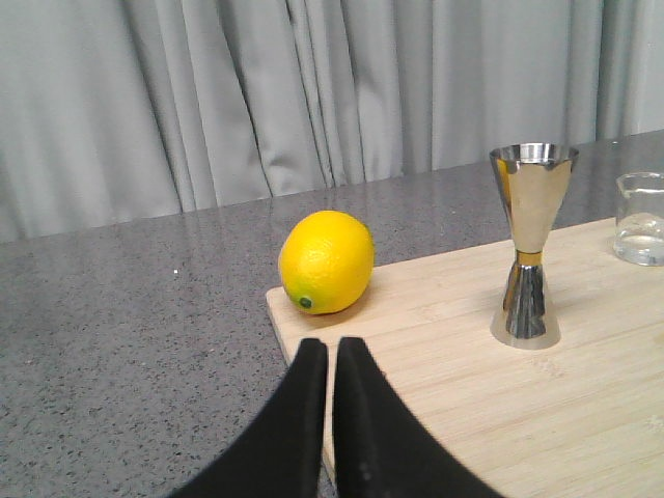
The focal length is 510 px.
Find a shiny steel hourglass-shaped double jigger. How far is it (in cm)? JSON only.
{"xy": [533, 171], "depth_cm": 26.7}
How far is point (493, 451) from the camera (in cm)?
23.6
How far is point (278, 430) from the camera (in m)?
0.077
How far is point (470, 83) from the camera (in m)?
0.767
